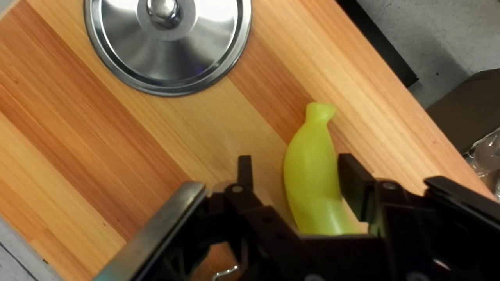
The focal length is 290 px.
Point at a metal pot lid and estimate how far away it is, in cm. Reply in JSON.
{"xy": [169, 42], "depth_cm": 17.4}
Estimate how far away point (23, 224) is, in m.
0.19
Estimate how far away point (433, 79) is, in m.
0.78
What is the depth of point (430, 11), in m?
0.75
